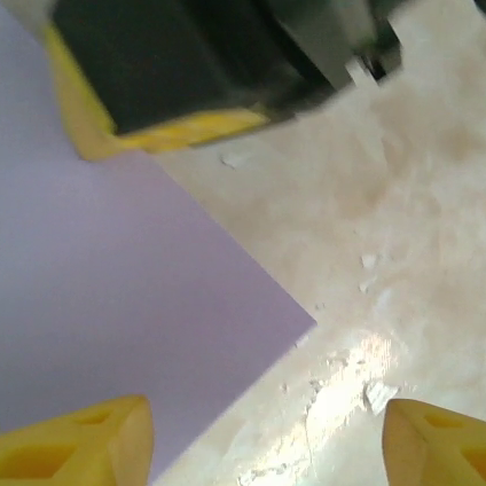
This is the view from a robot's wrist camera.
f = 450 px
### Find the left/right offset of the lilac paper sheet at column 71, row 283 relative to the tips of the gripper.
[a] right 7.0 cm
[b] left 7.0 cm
b

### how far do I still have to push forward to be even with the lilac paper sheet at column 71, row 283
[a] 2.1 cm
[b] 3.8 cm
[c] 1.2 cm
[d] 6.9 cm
d

